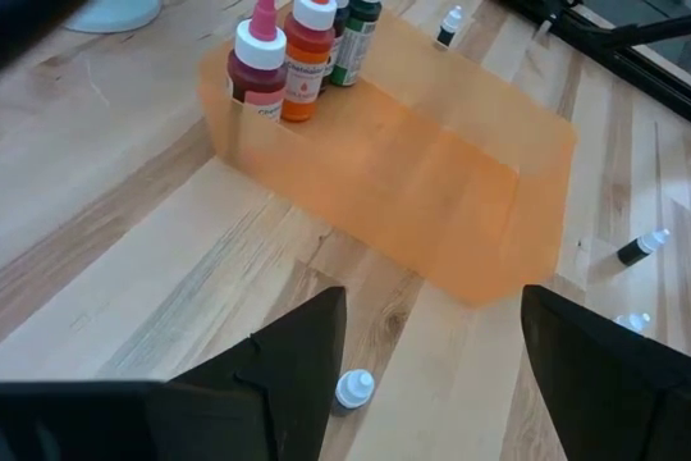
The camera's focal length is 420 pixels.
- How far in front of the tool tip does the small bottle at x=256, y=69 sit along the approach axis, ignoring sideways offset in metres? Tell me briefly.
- It's 0.159 metres.
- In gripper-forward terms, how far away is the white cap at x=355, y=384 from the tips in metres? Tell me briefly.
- Close to 0.073 metres.
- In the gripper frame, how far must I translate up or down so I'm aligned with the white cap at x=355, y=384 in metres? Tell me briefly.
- The white cap at x=355, y=384 is 0.086 metres down.
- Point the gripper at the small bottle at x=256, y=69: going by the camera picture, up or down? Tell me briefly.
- Up, as the camera sees it.
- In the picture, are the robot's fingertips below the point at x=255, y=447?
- No.
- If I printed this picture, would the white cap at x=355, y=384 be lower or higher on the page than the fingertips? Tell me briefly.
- In the picture, the white cap at x=355, y=384 appears lower than the fingertips.
